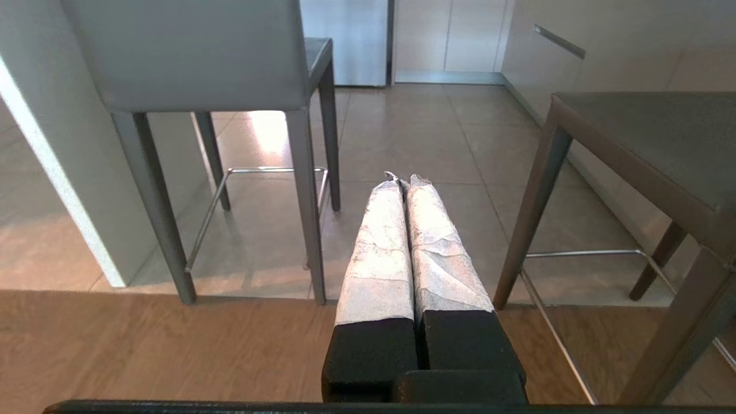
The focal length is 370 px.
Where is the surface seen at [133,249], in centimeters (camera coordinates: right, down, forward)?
(-67.8, 10.9, 105.3)

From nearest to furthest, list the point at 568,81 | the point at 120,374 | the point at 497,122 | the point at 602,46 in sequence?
the point at 120,374, the point at 602,46, the point at 568,81, the point at 497,122

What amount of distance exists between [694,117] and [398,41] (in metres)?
2.059

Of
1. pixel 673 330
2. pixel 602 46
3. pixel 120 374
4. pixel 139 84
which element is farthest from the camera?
pixel 602 46

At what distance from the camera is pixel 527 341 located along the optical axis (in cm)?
91.2

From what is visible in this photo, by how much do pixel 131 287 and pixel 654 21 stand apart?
1.669 meters

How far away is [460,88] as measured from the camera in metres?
2.447

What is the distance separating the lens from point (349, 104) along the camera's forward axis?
2219 mm

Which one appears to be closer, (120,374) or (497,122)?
(120,374)

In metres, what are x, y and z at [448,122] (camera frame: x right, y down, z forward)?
(0.423, -0.483, 2.001)

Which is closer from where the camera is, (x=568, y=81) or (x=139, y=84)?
(x=139, y=84)

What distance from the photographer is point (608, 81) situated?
1269 millimetres

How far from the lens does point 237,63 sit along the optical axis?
626 millimetres

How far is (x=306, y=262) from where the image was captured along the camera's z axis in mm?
1122

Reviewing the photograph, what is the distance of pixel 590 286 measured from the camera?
1.052 metres

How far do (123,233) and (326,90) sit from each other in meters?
0.688

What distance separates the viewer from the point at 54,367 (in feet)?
2.729

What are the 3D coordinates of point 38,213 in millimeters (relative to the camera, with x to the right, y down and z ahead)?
(-1176, 4, 1295)

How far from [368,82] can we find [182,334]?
197.4 cm

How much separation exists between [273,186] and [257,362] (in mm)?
772

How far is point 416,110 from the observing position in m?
2.141

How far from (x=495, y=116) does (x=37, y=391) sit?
83.59 inches

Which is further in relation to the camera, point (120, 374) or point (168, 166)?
point (168, 166)
